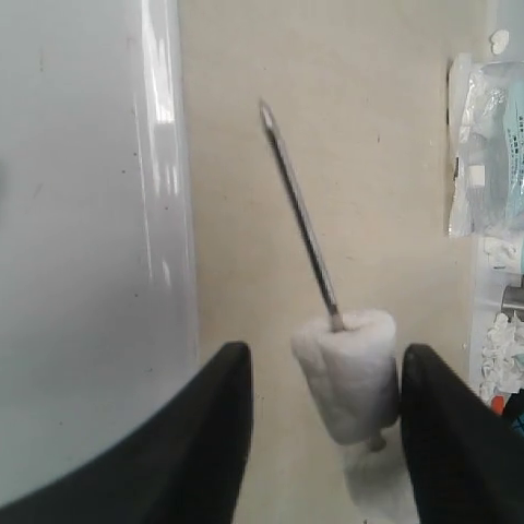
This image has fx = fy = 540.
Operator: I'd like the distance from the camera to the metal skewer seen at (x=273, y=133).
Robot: ~12.0 in.
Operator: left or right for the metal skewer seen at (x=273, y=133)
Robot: Left.
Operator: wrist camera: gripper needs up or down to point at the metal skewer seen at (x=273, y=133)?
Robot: Up.
